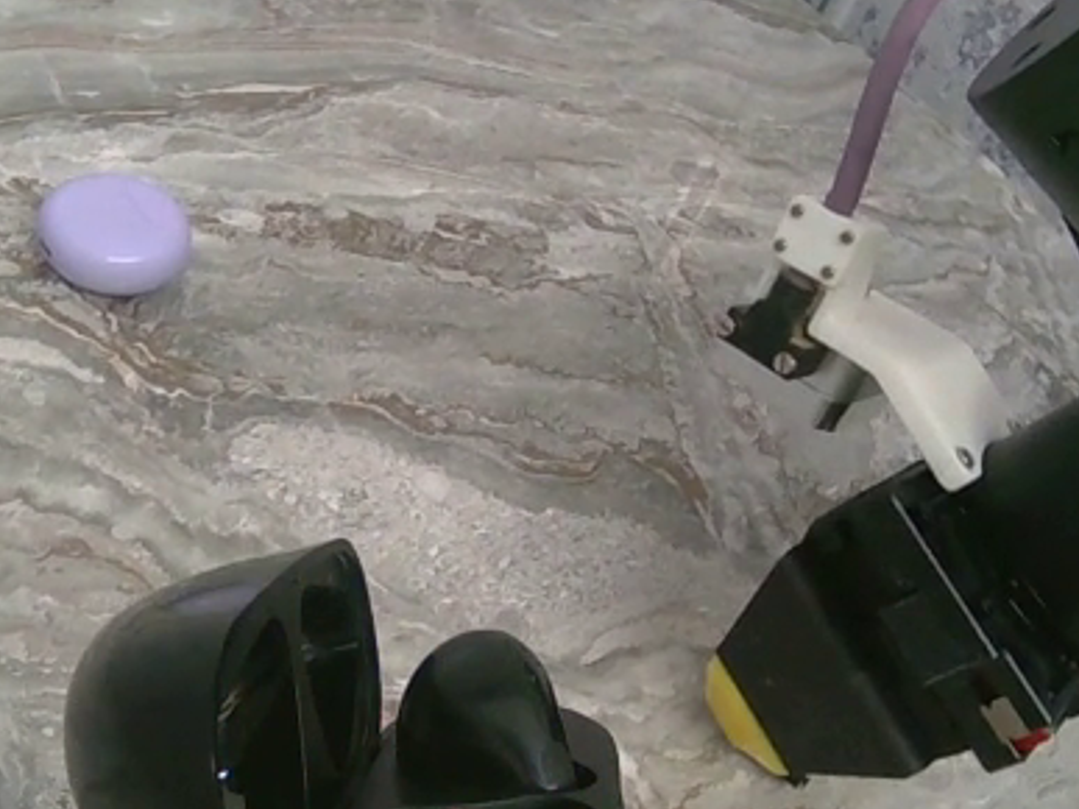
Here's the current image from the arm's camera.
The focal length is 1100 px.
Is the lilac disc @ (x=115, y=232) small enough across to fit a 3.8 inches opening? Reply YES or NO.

YES.

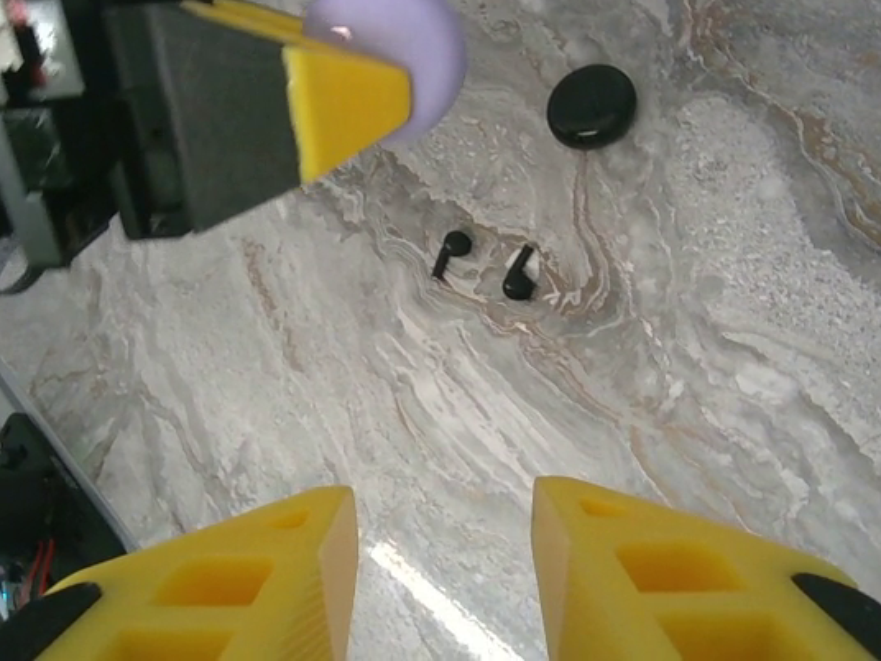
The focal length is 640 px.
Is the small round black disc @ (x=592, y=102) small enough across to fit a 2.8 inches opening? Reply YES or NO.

YES.

